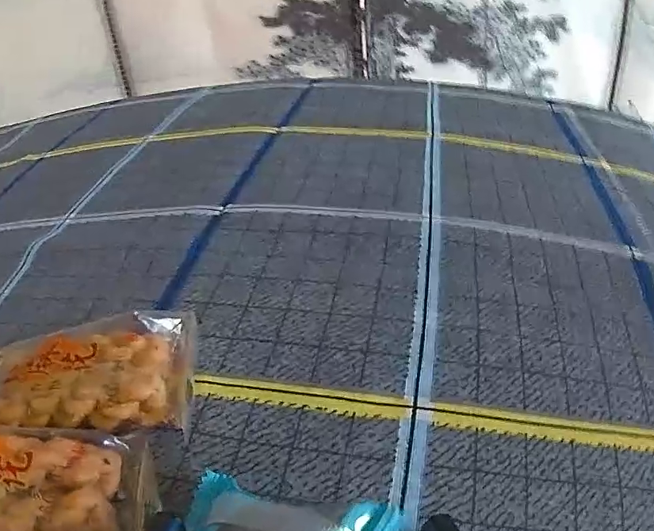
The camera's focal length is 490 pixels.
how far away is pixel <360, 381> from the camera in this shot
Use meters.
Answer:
0.156 m
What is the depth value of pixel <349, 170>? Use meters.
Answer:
0.275 m
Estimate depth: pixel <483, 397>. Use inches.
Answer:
5.9 in
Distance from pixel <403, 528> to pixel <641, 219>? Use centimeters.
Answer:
22.8 cm
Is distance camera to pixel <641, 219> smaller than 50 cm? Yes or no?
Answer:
Yes
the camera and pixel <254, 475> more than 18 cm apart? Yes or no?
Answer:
No
